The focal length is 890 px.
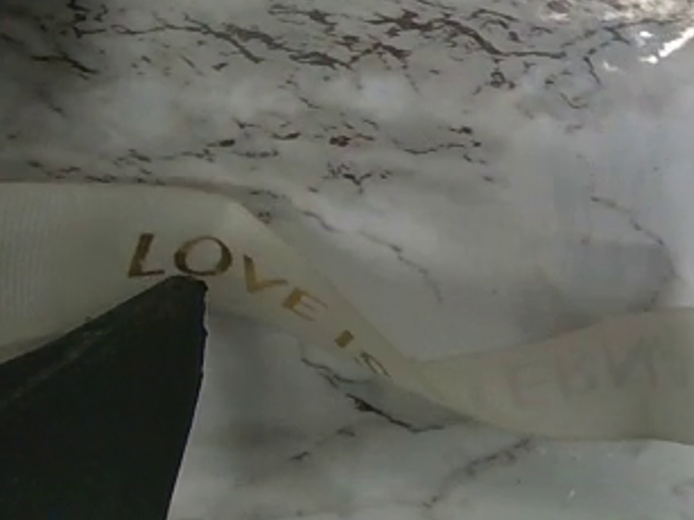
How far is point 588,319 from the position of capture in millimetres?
161

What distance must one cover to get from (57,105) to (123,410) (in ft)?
0.201

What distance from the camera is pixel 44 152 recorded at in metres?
0.161

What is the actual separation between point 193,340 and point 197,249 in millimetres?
17

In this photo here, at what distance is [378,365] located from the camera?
167 mm

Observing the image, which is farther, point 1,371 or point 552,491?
point 552,491

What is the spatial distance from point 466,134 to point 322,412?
58 mm

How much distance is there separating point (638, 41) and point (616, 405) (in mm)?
68

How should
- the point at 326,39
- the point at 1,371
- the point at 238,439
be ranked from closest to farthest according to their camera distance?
the point at 1,371 → the point at 326,39 → the point at 238,439

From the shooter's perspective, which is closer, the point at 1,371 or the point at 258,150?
the point at 1,371

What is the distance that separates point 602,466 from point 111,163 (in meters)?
0.106

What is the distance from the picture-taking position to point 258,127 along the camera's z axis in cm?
15.7

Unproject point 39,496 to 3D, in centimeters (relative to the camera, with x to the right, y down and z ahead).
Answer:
(-3.2, 2.5, 10.4)

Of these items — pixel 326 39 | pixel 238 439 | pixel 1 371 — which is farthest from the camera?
pixel 238 439

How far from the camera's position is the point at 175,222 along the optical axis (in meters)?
0.158

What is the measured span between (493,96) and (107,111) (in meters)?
0.067

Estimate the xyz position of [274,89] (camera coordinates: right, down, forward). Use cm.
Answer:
(-1.2, -3.0, 15.5)

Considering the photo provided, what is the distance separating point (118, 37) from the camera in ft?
0.509

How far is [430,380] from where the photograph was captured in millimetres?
167

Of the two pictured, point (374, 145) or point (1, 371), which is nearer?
point (1, 371)

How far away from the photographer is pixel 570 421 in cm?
16.7

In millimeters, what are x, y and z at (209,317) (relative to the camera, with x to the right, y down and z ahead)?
(-24, 10, 167)

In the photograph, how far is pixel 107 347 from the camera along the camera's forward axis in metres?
0.120
